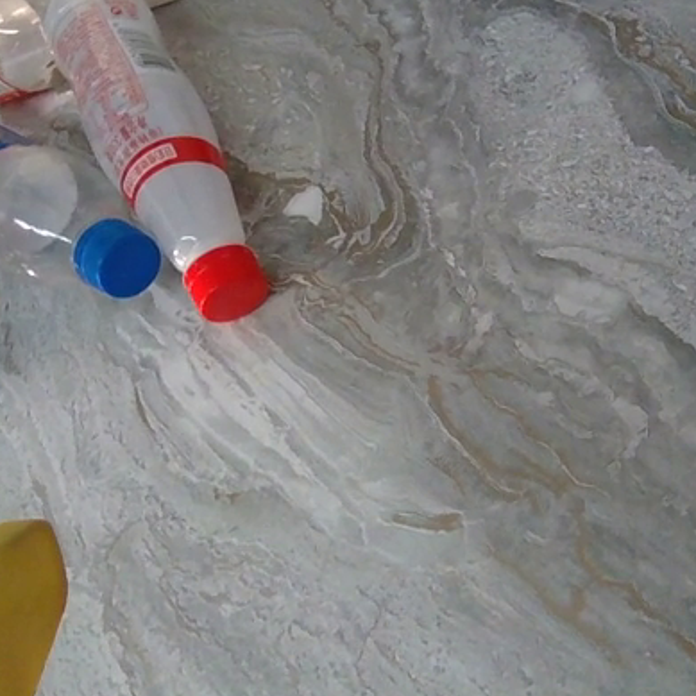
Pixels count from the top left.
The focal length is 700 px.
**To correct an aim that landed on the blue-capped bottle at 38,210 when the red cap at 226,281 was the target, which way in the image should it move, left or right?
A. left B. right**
B

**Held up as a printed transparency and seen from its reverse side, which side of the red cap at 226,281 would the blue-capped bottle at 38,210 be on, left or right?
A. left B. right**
B

